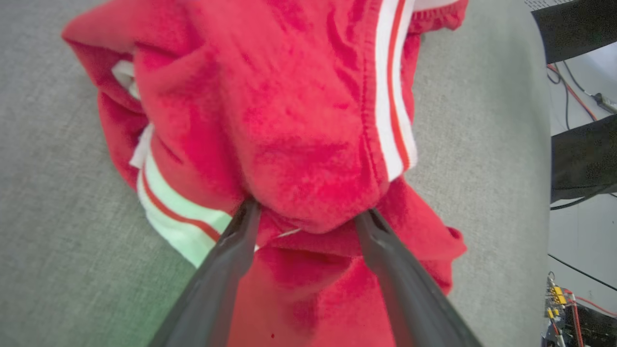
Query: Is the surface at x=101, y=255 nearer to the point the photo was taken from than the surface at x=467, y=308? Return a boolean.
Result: True
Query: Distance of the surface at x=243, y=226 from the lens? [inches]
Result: 3.3 in
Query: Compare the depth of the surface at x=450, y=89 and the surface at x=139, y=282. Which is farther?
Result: The surface at x=450, y=89
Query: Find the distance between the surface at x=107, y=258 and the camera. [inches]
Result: 4.4 in
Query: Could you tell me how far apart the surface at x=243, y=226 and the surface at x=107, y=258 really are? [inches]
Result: 3.2 in
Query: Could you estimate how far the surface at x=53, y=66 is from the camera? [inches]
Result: 5.0 in
